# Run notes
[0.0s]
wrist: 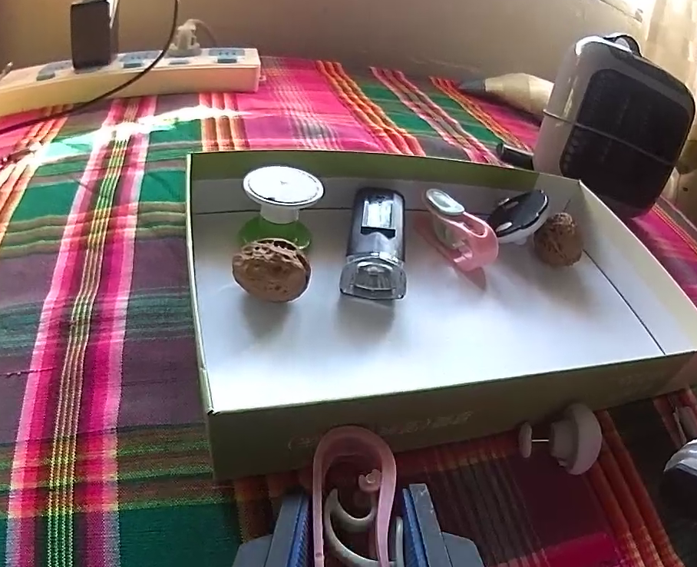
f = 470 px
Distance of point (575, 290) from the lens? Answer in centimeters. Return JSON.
{"result_cm": 24.7}
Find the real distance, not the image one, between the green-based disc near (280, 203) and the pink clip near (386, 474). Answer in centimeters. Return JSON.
{"result_cm": 11.9}
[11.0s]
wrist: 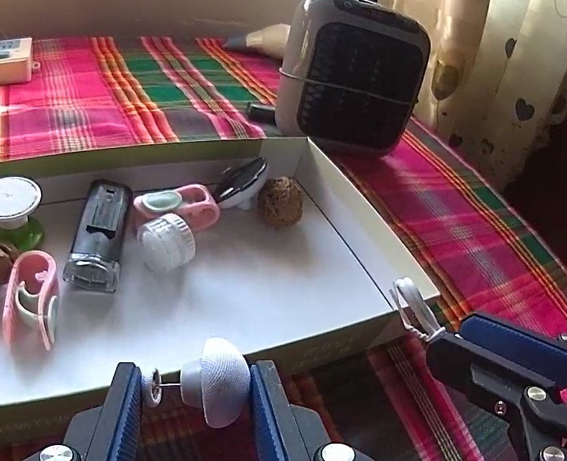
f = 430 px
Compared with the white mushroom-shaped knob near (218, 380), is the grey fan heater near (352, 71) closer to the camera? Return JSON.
{"result": false}
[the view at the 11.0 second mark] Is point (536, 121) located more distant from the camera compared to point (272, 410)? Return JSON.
{"result": true}
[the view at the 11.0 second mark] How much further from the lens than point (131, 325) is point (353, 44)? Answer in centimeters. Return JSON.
{"result_cm": 11.8}
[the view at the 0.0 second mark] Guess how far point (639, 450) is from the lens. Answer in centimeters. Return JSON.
{"result_cm": 17.0}
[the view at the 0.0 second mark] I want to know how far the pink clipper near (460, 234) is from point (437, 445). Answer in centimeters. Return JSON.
{"result_cm": 11.0}
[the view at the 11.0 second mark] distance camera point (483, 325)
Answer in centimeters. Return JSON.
{"result_cm": 16.2}
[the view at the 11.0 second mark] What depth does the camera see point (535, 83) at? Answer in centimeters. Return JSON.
{"result_cm": 77.3}
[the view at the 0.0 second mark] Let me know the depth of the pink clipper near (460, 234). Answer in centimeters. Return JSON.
{"result_cm": 22.7}
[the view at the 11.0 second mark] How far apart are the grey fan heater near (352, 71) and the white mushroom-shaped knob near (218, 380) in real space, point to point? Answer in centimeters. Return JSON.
{"result_cm": 27.9}
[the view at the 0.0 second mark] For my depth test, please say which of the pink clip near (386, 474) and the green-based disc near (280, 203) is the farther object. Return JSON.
{"result": "green-based disc"}
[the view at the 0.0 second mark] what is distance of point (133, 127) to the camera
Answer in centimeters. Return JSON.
{"result_cm": 31.1}
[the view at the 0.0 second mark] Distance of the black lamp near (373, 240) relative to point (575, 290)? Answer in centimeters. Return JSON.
{"result_cm": 12.7}
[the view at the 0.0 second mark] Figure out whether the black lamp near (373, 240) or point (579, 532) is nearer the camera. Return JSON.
{"result": "point (579, 532)"}
